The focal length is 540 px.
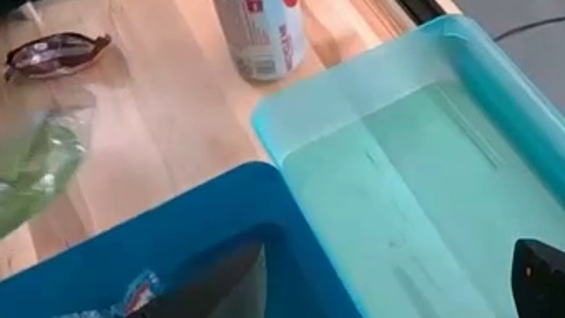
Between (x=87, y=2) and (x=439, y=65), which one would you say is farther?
(x=87, y=2)

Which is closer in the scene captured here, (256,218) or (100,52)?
(256,218)

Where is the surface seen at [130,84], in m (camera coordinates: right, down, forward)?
(-0.131, -0.065, 0.491)

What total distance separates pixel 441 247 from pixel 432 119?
11.1 cm

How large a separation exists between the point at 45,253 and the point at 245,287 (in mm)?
372

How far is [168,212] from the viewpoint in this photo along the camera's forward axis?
1.156 ft

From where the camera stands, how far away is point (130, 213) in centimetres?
42.6

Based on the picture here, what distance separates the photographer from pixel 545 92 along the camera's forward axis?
4.726 feet

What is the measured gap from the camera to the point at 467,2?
1.640m

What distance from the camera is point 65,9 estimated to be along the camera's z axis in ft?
1.803

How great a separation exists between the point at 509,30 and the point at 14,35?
1415mm

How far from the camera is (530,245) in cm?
9.7

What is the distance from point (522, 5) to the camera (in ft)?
5.277

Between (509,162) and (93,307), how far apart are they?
1.055 ft

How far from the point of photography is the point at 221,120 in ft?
1.506

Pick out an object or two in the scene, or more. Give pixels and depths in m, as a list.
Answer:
- teal bin (502, 237): 0.376 m

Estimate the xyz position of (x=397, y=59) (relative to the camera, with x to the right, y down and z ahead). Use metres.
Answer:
(0.090, -0.077, 0.412)
